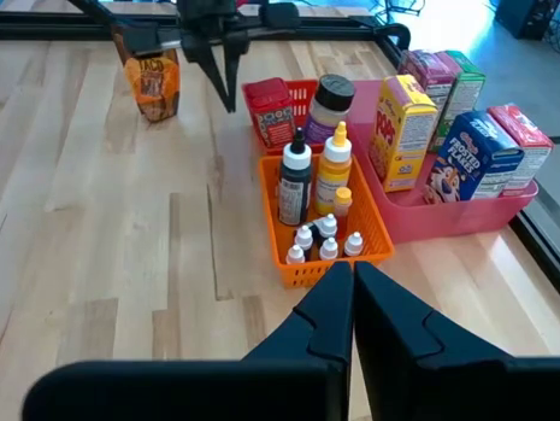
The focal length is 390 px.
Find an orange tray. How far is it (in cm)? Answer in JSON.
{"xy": [302, 275], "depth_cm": 37.2}
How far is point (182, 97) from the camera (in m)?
0.598
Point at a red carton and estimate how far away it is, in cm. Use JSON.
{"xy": [530, 138], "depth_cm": 39.9}
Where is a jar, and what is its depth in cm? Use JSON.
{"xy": [334, 94], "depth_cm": 43.4}
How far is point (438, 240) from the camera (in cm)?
45.9
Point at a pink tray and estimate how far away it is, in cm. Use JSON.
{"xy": [417, 221], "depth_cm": 42.2}
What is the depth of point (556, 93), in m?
2.609
